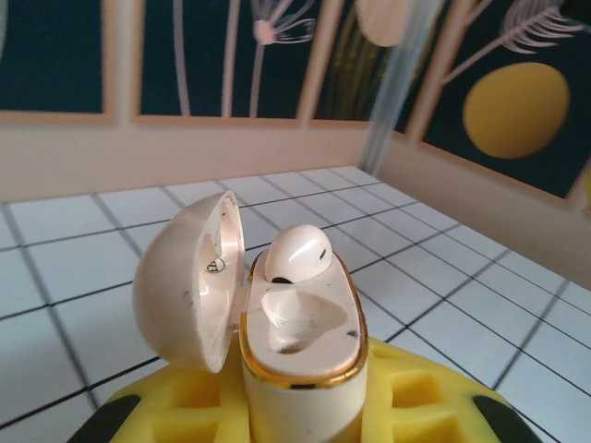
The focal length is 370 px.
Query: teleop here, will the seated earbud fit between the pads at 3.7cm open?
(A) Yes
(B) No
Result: A
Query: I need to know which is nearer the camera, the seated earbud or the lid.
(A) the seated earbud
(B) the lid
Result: B
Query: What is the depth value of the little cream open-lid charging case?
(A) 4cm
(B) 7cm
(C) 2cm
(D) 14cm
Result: B
